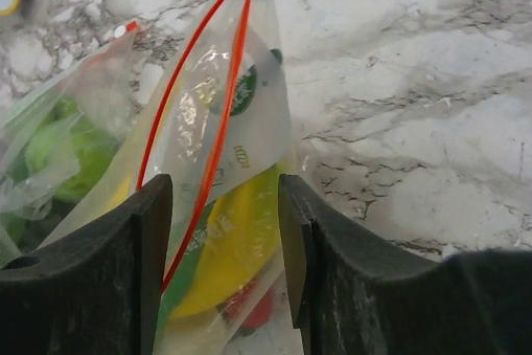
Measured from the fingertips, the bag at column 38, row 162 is 20.1 centimetres away.
